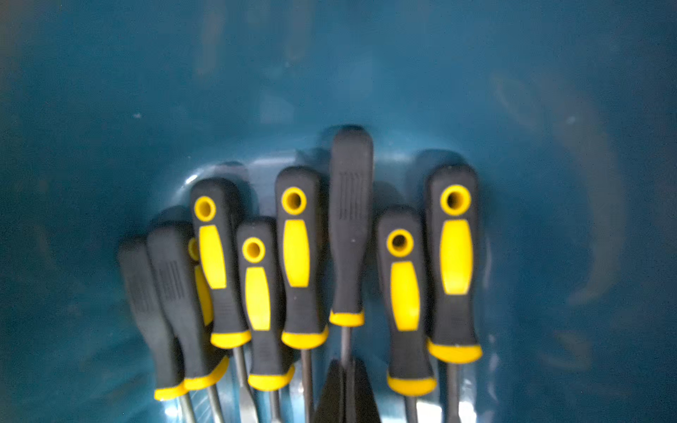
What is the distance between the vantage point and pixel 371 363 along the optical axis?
0.307ft

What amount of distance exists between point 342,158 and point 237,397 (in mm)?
105

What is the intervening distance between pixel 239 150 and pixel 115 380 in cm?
9.5

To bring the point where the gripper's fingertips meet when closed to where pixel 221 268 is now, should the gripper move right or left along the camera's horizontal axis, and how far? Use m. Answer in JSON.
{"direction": "left", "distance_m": 0.042}

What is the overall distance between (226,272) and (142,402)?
7.0cm

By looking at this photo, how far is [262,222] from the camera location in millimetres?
83

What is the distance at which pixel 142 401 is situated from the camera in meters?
0.10

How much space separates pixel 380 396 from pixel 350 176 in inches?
3.19

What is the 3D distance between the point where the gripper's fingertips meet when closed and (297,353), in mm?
17

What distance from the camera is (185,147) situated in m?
0.08

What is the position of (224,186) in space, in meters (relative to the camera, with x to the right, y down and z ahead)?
(-0.041, -0.014, 0.086)

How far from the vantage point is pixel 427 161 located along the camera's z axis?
8.1cm

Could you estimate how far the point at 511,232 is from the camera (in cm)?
7.8

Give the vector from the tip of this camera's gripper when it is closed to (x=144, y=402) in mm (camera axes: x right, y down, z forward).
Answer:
(-83, 18, 5)

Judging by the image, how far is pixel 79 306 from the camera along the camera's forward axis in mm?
80

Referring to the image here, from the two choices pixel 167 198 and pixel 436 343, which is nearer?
pixel 436 343

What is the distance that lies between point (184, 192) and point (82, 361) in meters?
0.06

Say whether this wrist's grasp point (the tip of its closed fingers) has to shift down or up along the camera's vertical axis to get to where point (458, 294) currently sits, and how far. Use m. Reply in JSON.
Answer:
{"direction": "up", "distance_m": 0.031}

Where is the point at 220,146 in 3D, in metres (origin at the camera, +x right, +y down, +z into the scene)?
(-0.043, -0.028, 0.087)

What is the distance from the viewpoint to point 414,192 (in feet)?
0.27

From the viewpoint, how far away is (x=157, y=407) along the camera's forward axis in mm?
106

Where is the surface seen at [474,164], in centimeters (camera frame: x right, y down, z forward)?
(4.4, -2.0, 7.7)

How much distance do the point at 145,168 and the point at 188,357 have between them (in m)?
0.07
